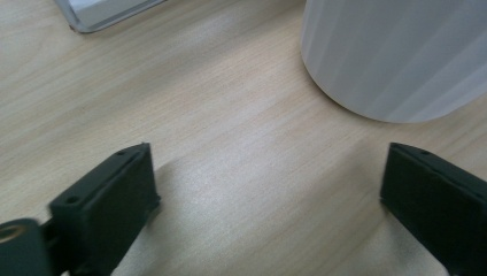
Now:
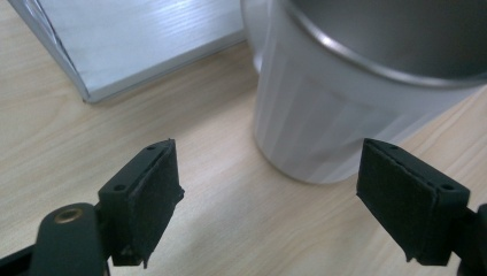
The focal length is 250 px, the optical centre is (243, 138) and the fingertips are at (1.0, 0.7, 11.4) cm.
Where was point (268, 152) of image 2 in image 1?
[325, 86]
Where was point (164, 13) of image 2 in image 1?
out of view
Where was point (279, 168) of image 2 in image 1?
[343, 105]
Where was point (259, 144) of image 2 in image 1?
[311, 75]
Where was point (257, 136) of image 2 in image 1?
[308, 66]
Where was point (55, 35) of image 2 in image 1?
out of view
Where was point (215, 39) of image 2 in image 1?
out of view
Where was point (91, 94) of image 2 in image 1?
[79, 17]
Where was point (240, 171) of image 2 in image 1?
[286, 111]
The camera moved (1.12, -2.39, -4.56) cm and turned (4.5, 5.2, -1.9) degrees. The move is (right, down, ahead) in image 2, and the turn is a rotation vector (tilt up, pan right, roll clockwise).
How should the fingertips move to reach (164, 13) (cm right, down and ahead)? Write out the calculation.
In image 1: out of view, so can't triangulate
Depth by eye ~ 20.3 cm
Right of the camera = (x - centre x) * depth / focal length = (164 - 243) * 20.3 / 250 = -6.4 cm
Down from the camera = (y - centre y) * depth / focal length = (13 - 138) * 20.3 / 250 = -10.2 cm
From the fingertips = (right, down, depth) - fingertips = (-6.4, -10.2, 20.3) - (1.0, 0.7, 11.4) = (-7.4, -10.9, 8.9) cm
Between the fingers? no
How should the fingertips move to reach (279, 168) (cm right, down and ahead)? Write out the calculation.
In image 1: (343, 105)
Lens distortion: small
With the camera's turn undone = (343, 105) rotated by (-4.5, -5.2, 1.9) degrees = (318, 128)
Shift in y = 128 - 168 = -40 px
Pixels from centre = 128 - 138 = -10 px
Depth = (focal length * move down - pixels from centre * move ahead) / shift = (250 * (-2.39) - (-10) * (-4.56)) / (-40) = (-597.5 - 45.6) / (-40) = -643.1 / (-40) = 16.1 cm
Right of the camera = (x - centre x) * depth / focal length = (279 - 243) * 16.1 / 250 = 2.3 cm
Down from the camera = (y - centre y) * depth / focal length = (168 - 138) * 16.1 / 250 = 1.9 cm
From the fingertips = (right, down, depth) - fingertips = (2.3, 1.9, 16.1) - (1.0, 0.7, 11.4) = (1.3, 1.2, 4.7) cm
Between the fingers? no
